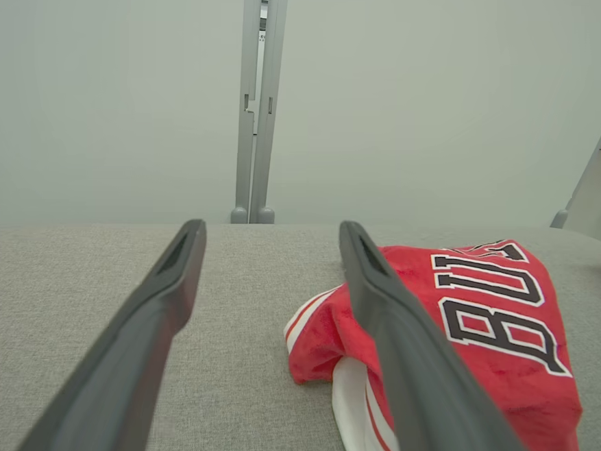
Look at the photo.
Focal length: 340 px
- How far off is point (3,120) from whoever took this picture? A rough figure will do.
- Approximately 23 inches.
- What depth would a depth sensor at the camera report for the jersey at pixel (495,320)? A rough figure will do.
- About 8 inches.
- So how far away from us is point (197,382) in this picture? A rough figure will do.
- About 10 inches.
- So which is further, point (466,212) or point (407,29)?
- Probably point (466,212).
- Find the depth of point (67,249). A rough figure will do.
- 14 inches.
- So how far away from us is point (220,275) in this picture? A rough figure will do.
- It's 14 inches away.
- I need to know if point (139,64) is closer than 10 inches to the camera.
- no
